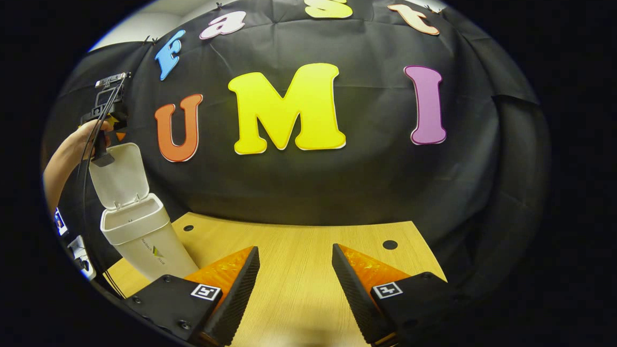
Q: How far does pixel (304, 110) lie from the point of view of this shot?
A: 44.7 centimetres
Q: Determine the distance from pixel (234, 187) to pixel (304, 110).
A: 38.2 centimetres
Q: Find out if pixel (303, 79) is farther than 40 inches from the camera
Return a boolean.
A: false
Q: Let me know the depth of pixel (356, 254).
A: 12.3 centimetres
